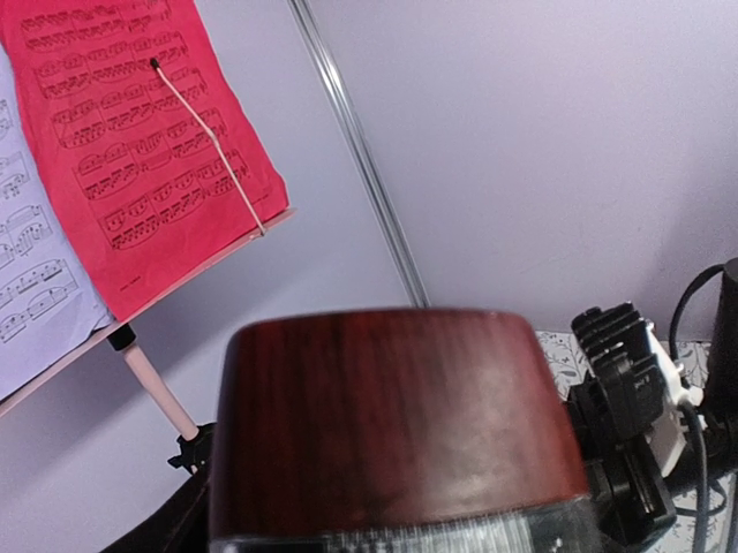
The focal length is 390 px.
Estimate the true distance between the spot at pixel column 393, row 167 and the spot at pixel column 47, row 206. -> 27.5 in
Please tell me the depth of the spot at pixel column 144, row 357 as seen from the camera. -> 12.4 in
From where this photo was taken, how far away is the spot at pixel column 220, row 330? -> 24.7 in
Would you say the spot at pixel column 393, row 167 or the spot at pixel column 47, row 206 is farther from the camera? -> the spot at pixel column 393, row 167
Need depth of the spot at pixel column 291, row 248 from the camera. -> 28.9 in
